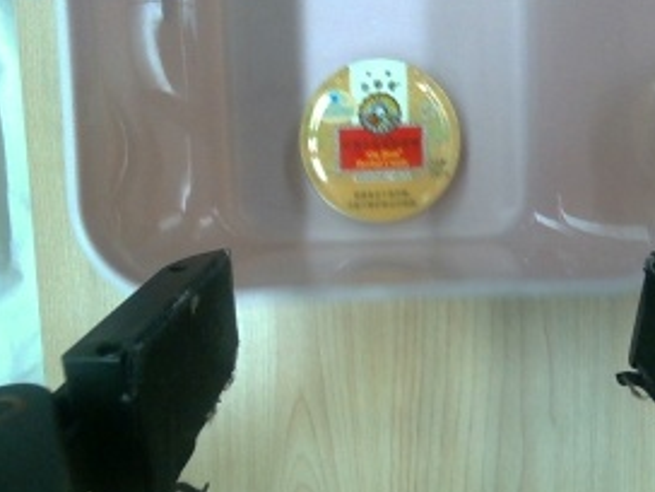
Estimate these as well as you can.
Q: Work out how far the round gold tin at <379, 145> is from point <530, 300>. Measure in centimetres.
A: They're about 10.7 centimetres apart.
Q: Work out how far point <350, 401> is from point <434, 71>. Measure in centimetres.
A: They're about 16.7 centimetres apart.
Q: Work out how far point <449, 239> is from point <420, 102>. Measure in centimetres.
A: They're about 6.6 centimetres apart.
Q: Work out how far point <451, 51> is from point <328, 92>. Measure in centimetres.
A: They're about 6.2 centimetres apart.
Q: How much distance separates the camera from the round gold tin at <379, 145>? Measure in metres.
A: About 0.240 metres from the camera.
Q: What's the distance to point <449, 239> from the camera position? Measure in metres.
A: 0.252 metres, roughly.
